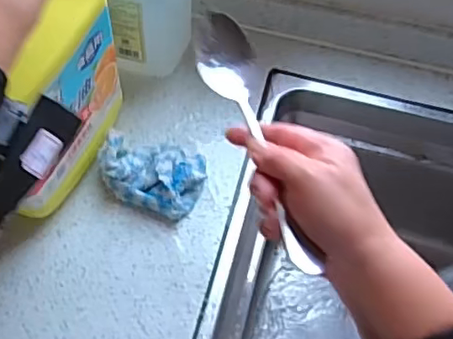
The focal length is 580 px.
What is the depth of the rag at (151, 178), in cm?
61.2
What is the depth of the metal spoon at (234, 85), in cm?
38.7
